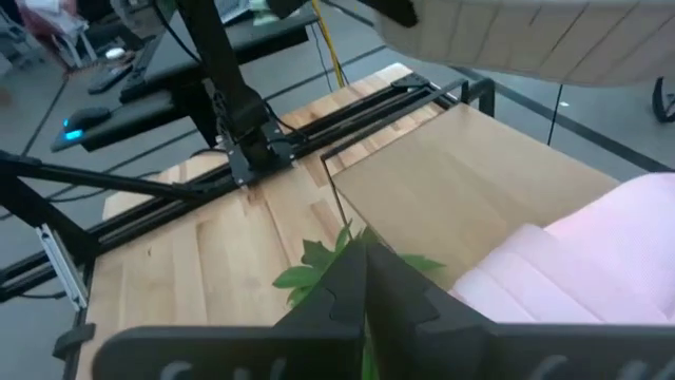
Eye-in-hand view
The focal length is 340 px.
Question: What lateral offset separates the plant from the gripper's fingertips, in mm?
Answer: 38 millimeters to the left

Question: What's the remaining forward stroke to the plant, in mm?
Answer: 131 millimeters

Question: wrist view, fingers at the plant, up or down?
Answer: Down

